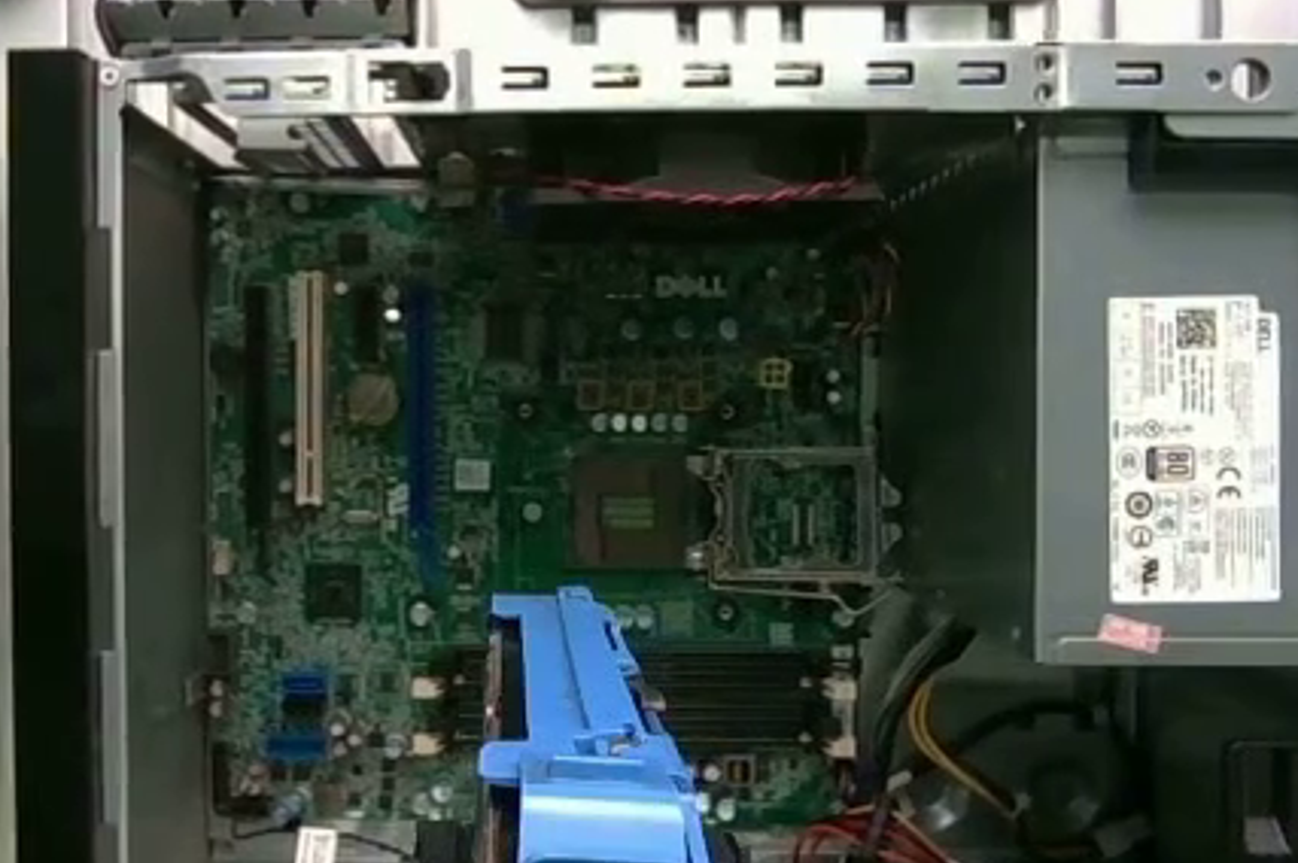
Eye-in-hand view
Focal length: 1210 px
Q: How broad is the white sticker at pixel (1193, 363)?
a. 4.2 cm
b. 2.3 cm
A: a
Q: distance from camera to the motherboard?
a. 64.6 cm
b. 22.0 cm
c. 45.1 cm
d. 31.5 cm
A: c
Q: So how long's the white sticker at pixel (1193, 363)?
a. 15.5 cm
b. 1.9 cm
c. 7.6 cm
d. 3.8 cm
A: c
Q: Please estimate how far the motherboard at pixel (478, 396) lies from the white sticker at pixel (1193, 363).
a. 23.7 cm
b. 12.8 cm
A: a
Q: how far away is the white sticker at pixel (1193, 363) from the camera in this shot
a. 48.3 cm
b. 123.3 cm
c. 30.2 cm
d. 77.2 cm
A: c
